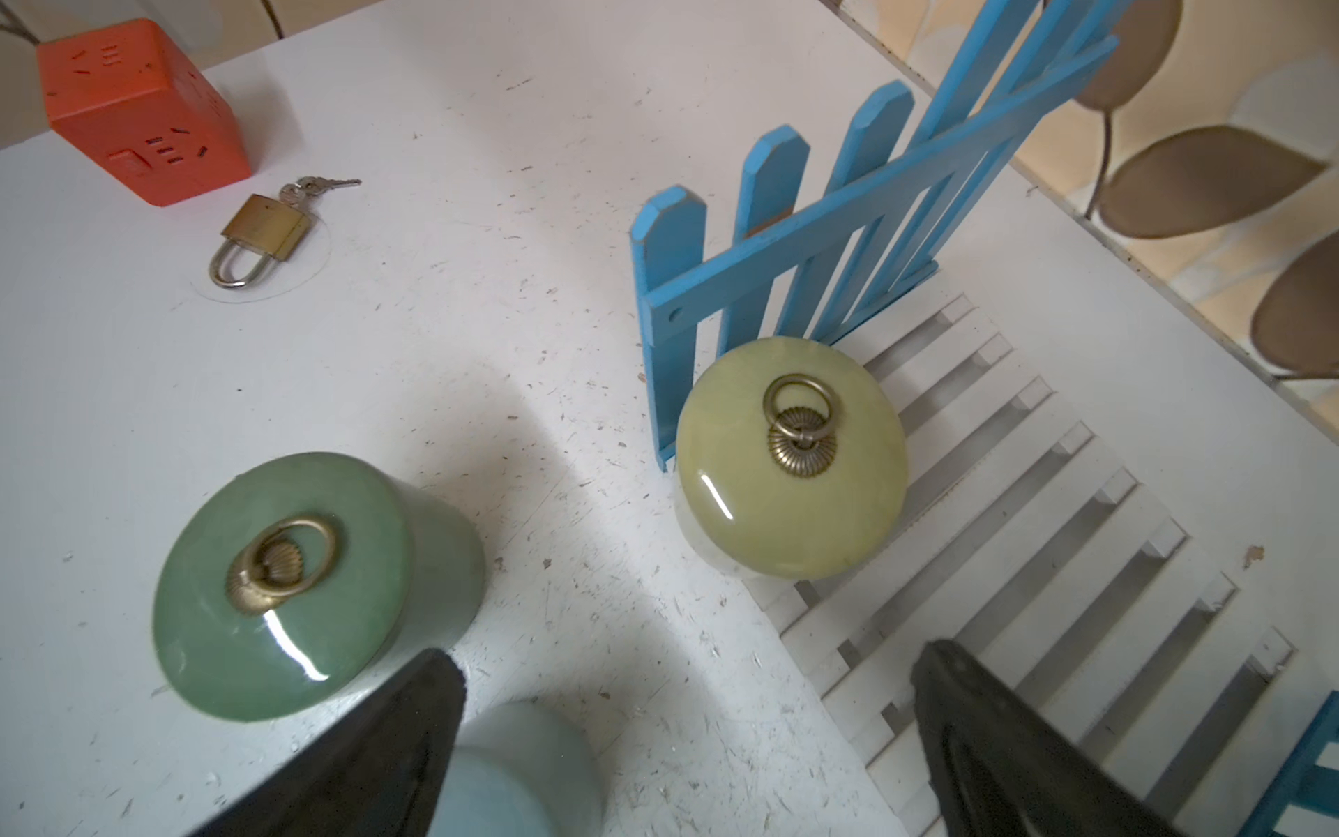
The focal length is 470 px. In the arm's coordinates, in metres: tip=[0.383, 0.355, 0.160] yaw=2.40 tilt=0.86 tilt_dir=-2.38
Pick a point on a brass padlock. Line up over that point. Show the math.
Brass padlock: at (267, 228)
Going straight down, the gripper lands at: (659, 641)
Error right in the image ~ -0.245 m
Error up in the image ~ 0.212 m
Image right, in the arm's axes = (cos(yaw), sin(yaw)) = (cos(2.40), sin(2.40)) = (-0.737, 0.675)
Image up, in the arm's axes = (-sin(yaw), cos(yaw)) = (-0.675, -0.737)
Move = error right * image right + error up * image up = -0.245 * (-0.737, 0.675) + 0.212 * (-0.675, -0.737) = (0.037, -0.322) m
New position = tip + move = (0.383, 0.355) + (0.037, -0.322) = (0.420, 0.033) m
Length of the move = sqrt(0.037**2 + (-0.322)**2) = 0.324 m
Lined up to begin with (within 0.02 m)? 0.324 >= 0.02, so no
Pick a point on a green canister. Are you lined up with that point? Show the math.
Green canister: at (323, 568)
Going straight down, the gripper lands at: (659, 641)
Error right in the image ~ -0.110 m
Error up in the image ~ 0.023 m
Image right, in the arm's axes = (cos(yaw), sin(yaw)) = (cos(2.40), sin(2.40)) = (-0.737, 0.675)
Image up, in the arm's axes = (-sin(yaw), cos(yaw)) = (-0.675, -0.737)
Move = error right * image right + error up * image up = -0.110 * (-0.737, 0.675) + 0.023 * (-0.675, -0.737) = (0.066, -0.091) m
New position = tip + move = (0.383, 0.355) + (0.066, -0.091) = (0.449, 0.264) m
Length of the move = sqrt(0.066**2 + (-0.091)**2) = 0.112 m
Lined up (within 0.02 m)? 0.112 >= 0.02, so no
